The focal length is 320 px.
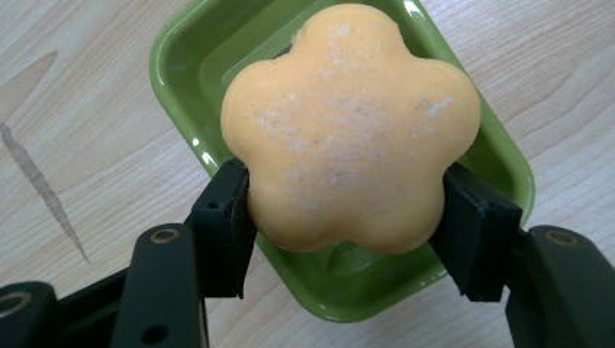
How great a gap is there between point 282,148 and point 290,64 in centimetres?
2.1

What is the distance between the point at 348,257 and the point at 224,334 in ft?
0.264

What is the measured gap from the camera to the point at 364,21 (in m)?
0.074

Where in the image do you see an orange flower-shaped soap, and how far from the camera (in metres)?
(348,126), 0.074 metres

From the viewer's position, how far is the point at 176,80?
0.367 feet

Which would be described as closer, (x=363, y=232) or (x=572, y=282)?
(x=572, y=282)

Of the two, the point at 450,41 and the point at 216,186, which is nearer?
the point at 216,186

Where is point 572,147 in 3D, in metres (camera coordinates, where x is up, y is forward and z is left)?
(0.011, 0.127, -0.107)

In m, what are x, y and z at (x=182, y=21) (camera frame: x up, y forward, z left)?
(0.050, 0.102, 0.041)

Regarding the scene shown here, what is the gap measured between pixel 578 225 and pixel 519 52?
2.98 inches

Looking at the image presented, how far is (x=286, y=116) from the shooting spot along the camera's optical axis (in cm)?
7.5

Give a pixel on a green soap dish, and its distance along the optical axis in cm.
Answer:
(196,50), 11.6 cm

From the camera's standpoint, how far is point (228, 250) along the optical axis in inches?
2.89

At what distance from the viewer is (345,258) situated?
14.1 centimetres

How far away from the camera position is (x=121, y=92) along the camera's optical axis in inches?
6.04

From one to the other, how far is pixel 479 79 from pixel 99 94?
6.93 inches

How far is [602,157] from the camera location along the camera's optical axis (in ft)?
0.413

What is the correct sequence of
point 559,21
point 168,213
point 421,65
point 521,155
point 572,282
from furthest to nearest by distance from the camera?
point 168,213
point 559,21
point 521,155
point 421,65
point 572,282

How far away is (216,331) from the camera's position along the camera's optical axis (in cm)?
16.4
